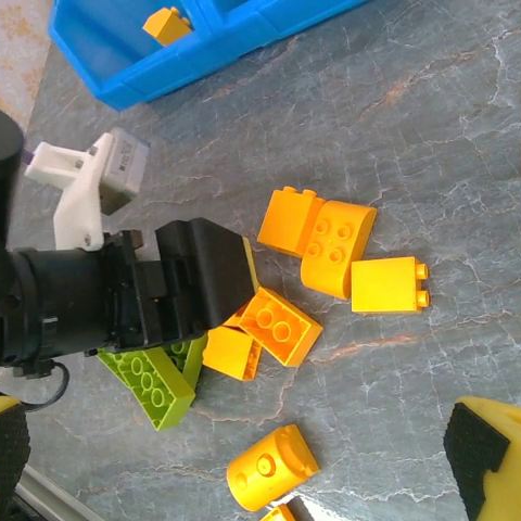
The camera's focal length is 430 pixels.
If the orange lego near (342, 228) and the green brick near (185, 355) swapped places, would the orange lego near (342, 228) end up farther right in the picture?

no

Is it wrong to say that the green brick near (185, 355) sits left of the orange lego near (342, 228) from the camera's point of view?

no

